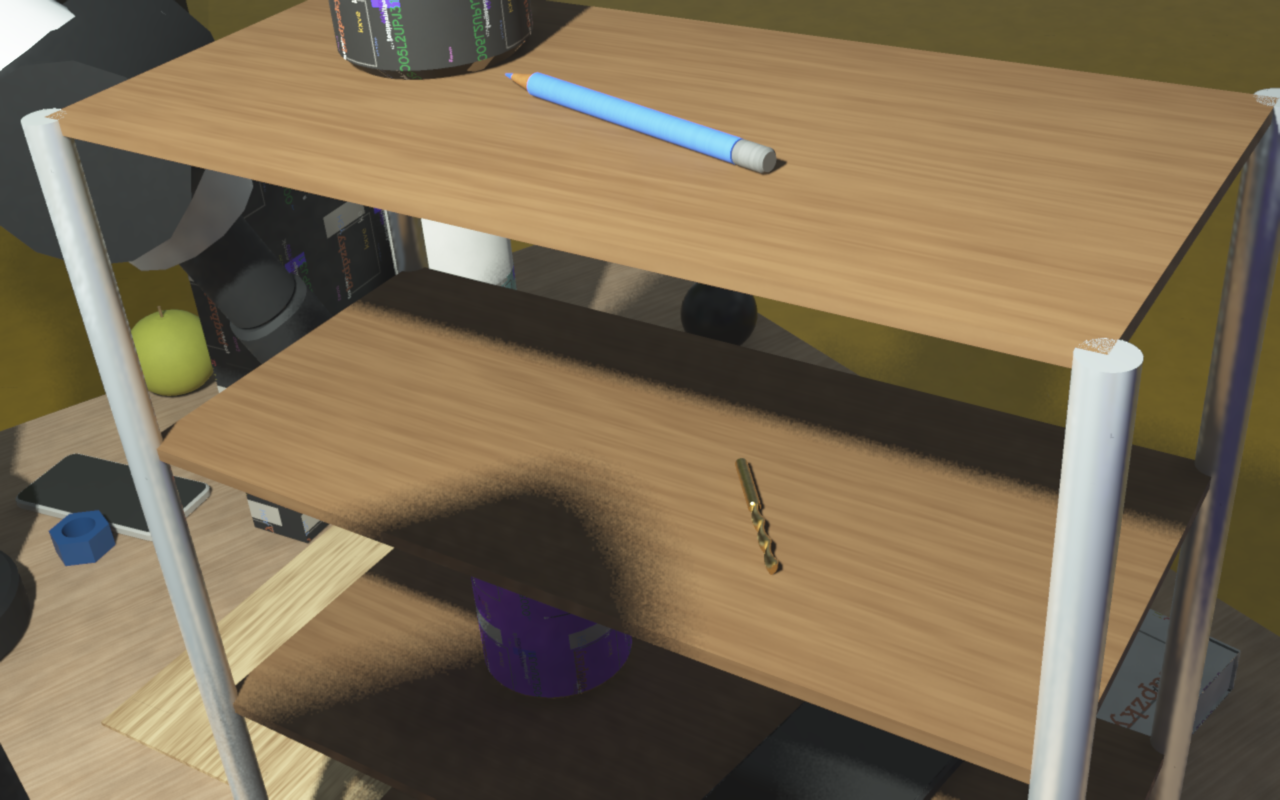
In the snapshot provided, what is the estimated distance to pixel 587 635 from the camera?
0.698 m

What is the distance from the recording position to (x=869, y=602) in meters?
0.531

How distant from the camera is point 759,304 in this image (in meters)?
2.891

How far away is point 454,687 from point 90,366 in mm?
2361

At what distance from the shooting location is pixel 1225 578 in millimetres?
2125

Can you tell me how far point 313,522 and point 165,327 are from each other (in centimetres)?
27.0

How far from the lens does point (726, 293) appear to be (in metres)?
1.254

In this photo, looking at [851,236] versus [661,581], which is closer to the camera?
[851,236]

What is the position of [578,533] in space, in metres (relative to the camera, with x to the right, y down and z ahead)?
(-0.024, 0.052, 0.577)

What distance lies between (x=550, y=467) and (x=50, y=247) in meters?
0.309

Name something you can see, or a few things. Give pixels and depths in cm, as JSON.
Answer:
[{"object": "ball", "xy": [718, 313], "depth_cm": 125.0}, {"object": "pen", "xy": [650, 122], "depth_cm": 50.6}]

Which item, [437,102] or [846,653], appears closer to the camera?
[846,653]

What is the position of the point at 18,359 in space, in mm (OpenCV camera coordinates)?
(-1219, -79, 2915)

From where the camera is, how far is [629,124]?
514mm

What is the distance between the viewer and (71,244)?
591mm

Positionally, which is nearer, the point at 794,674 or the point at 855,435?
the point at 794,674

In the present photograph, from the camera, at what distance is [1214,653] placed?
2.937ft

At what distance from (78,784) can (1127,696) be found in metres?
0.636
